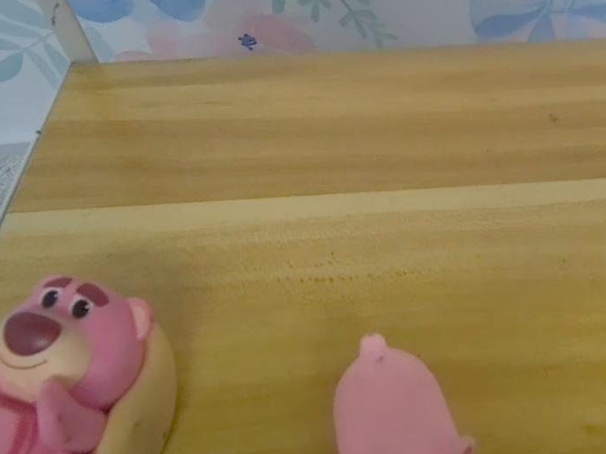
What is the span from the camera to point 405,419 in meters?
0.143

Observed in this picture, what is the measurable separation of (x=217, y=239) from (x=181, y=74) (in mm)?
87

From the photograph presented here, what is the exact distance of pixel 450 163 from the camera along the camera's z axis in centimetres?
21.4

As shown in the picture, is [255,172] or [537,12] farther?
[537,12]

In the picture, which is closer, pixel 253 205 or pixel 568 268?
pixel 568 268

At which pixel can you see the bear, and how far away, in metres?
(34, 415), 0.153 metres

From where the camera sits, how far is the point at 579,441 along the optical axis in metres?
0.154

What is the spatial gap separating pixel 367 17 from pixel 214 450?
0.335 meters

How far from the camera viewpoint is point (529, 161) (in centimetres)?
20.9

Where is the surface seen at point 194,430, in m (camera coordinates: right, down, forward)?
(-0.028, 0.052, 0.176)

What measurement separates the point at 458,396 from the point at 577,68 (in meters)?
0.146

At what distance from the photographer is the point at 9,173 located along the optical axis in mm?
485

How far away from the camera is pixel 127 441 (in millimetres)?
157

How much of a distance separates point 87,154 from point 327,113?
92 mm

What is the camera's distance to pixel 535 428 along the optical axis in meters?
0.158

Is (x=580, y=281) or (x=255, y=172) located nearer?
(x=580, y=281)

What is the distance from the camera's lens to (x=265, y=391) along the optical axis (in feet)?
0.588

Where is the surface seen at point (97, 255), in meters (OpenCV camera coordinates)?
(-0.066, 0.008, 0.217)
